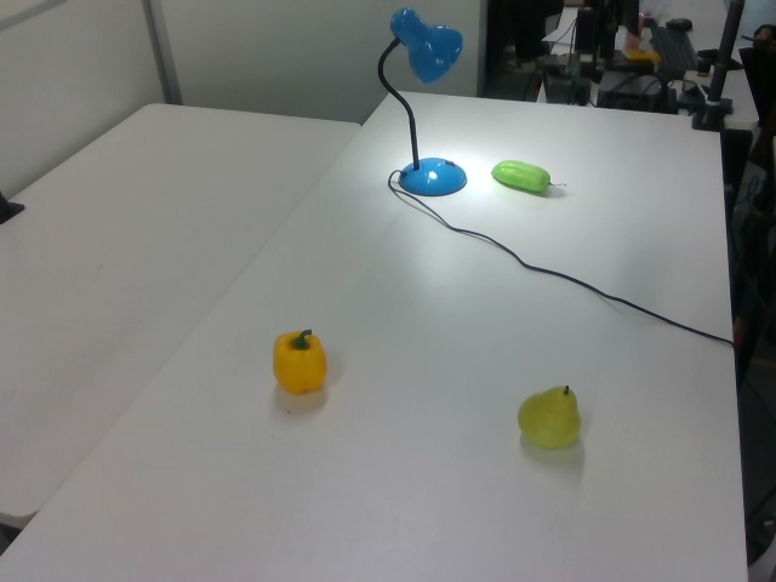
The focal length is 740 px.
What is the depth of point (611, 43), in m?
1.166
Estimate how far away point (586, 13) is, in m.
1.053
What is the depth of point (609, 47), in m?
1.172
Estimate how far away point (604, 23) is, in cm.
108.3
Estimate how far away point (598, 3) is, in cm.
106.6
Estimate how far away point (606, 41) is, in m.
1.169
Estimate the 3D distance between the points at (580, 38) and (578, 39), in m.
0.005
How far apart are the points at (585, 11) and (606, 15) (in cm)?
5.0
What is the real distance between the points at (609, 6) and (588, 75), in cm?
10.4
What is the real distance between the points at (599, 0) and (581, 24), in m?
0.045
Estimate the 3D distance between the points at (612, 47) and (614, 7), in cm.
8.0
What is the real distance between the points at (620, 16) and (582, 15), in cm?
13.7
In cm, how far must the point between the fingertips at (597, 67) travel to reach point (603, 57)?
4.4
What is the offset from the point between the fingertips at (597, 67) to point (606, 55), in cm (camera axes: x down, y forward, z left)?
-2.7, 2.6, -2.3
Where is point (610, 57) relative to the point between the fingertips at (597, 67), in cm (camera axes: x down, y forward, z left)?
-2.3, 2.5, -2.8
